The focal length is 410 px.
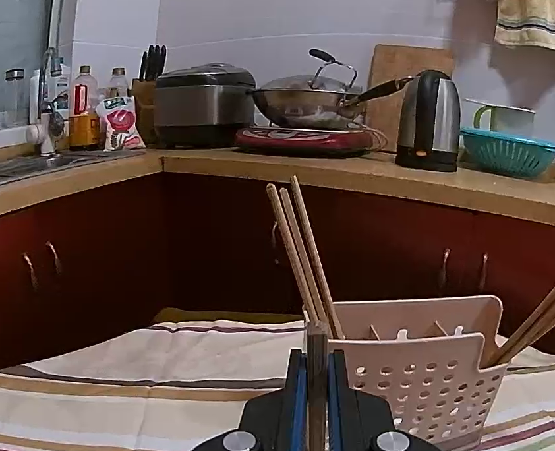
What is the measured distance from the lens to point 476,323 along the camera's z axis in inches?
13.64

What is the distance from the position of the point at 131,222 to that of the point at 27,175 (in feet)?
0.912

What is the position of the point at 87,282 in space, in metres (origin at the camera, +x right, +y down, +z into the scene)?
(-0.410, 0.113, 0.799)

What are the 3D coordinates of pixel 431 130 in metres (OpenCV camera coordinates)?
(0.330, -0.214, 0.828)

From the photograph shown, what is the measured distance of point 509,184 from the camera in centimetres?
79.1

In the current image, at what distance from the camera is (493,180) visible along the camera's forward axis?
80.2cm

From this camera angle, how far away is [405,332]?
13.48 inches

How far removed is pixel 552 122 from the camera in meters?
1.021

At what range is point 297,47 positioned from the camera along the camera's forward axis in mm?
1345

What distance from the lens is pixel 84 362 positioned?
482 mm

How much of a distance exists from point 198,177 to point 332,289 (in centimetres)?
40.4

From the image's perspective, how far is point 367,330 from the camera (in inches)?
13.32

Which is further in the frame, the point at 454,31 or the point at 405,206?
the point at 454,31

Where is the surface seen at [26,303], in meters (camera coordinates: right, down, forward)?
(-0.476, 0.133, 0.650)

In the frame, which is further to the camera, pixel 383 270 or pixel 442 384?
pixel 383 270

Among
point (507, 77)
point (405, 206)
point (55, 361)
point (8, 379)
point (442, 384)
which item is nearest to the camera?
point (442, 384)

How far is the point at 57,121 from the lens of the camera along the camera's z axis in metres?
1.106

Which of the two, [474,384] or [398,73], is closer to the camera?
[474,384]

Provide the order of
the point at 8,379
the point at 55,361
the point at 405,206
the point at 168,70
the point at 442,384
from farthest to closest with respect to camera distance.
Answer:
1. the point at 168,70
2. the point at 405,206
3. the point at 55,361
4. the point at 8,379
5. the point at 442,384

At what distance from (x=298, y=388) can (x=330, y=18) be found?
1409 mm

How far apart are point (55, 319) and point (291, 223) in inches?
24.96

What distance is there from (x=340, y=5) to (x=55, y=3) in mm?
1063

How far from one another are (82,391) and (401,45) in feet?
4.153
